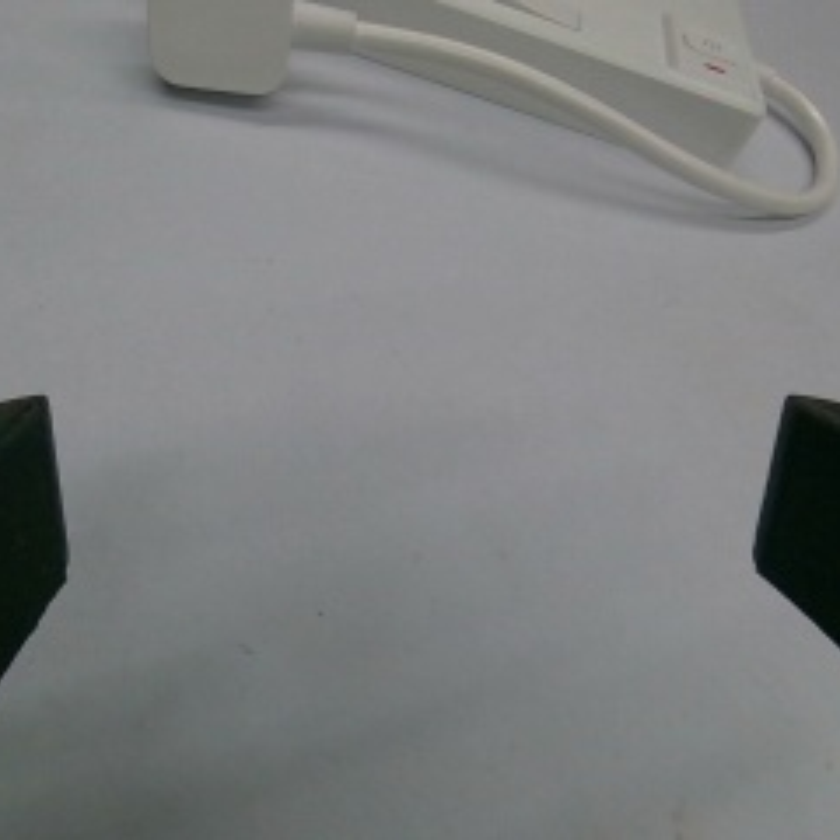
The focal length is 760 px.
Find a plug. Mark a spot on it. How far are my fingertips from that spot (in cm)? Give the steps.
Where the fingertips would meet: pixel (425, 470), depth ≈ 11.4 cm
Plug: pixel (218, 43), depth ≈ 19.4 cm
Ahead = object depth - fingertip depth = 19.4 - 11.4 = 8.0 cm
Right of the fingertips ≈ -4.6 cm
Down from the fingertips ≈ -10.4 cm
Straight-line distance = √(ahead² + right² + down²) = √(8.0² + (-4.6)² + (-10.4)²) = 13.9 cm
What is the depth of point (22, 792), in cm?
10.7
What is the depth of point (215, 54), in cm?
19.5
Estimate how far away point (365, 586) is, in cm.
13.7
